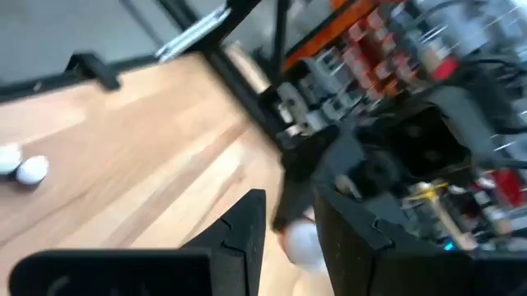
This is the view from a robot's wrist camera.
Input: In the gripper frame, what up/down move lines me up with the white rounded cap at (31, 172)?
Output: Down by 3.9 cm.
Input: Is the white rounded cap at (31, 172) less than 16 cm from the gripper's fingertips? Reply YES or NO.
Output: NO.
